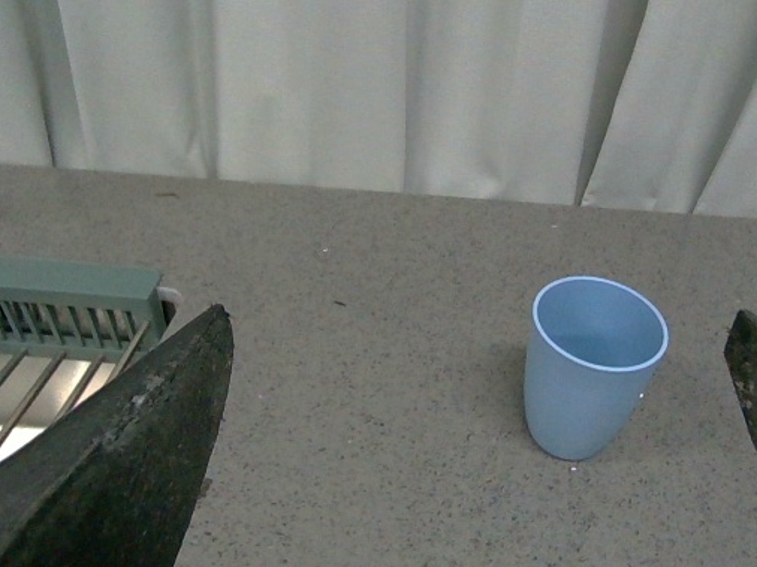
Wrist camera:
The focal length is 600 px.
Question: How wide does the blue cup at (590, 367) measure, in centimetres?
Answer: Close to 7.4 centimetres.

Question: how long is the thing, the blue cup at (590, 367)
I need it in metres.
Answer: I make the blue cup at (590, 367) about 0.116 metres.

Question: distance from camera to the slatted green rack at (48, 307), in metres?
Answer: 0.487 metres or so.

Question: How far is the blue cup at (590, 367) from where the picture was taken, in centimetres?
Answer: 32.2 centimetres.

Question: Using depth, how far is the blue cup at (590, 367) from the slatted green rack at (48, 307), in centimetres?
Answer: About 43.1 centimetres apart.

